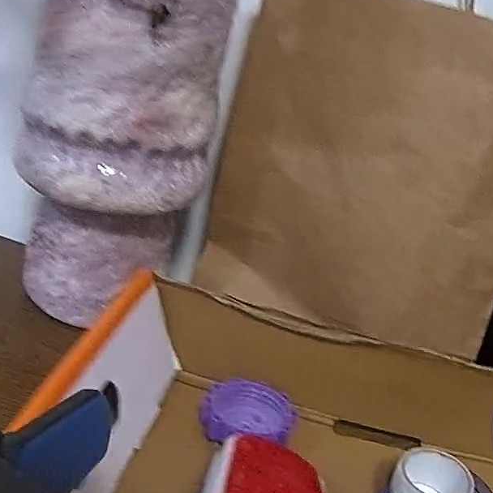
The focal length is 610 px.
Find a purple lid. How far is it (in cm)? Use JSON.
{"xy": [248, 409], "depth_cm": 33.0}
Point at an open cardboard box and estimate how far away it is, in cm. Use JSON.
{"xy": [388, 361], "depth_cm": 35.2}
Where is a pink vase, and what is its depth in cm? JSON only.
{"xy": [121, 142], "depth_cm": 33.1}
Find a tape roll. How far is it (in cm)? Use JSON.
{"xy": [436, 486], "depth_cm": 30.0}
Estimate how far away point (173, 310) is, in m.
0.352
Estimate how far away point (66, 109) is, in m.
0.321
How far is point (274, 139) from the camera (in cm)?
39.4
